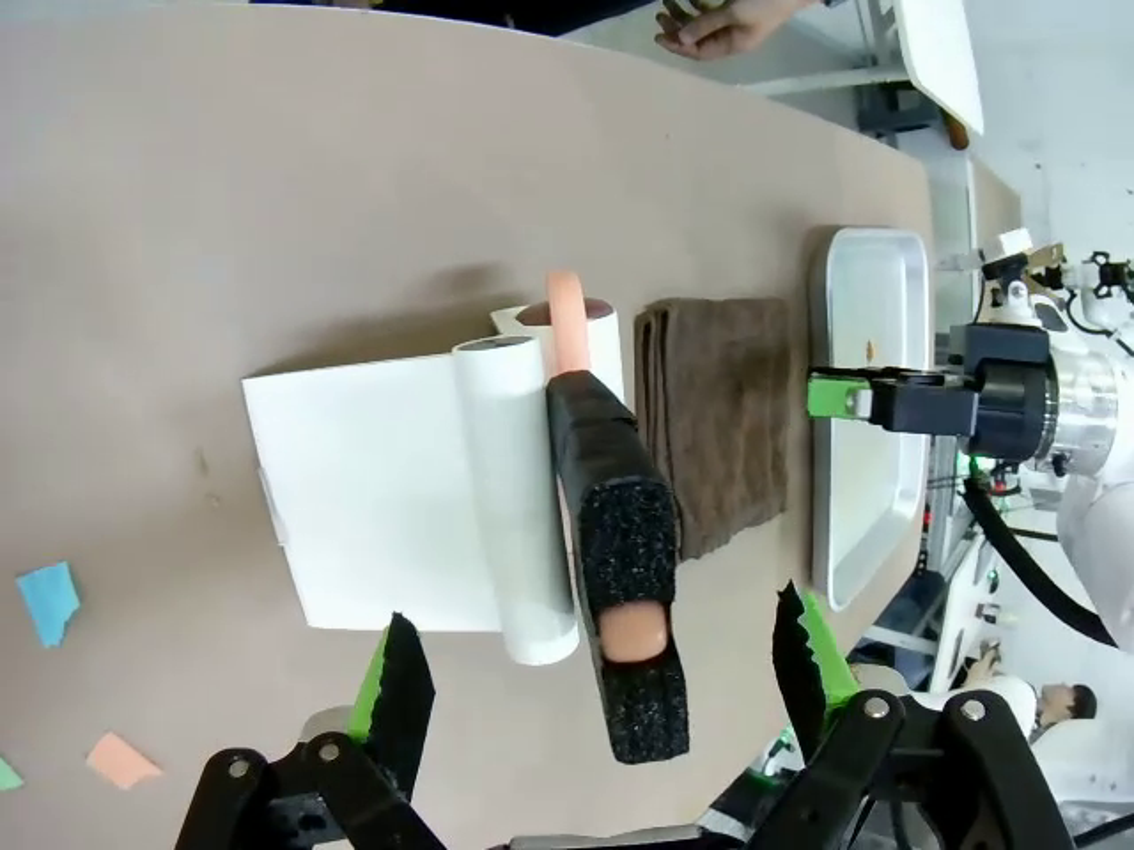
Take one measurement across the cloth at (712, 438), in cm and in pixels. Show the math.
Actual size ≈ 16.6 cm
Edge pixels: (712, 301), (712, 549)
Apparent size = 549 - 301 = 248 px
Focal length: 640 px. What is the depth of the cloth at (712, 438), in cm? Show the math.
Distance from the camera = focal length × actual size / apparent size = 640 × 16.6 / 248 = 42.8 cm
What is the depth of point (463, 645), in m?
0.303
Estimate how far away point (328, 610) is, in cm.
23.6
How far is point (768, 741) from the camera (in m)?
0.598
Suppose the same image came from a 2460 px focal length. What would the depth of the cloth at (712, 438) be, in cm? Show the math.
Distance from the camera = focal length × actual size / apparent size = 2460 × 16.6 / 248 = 164.7 cm
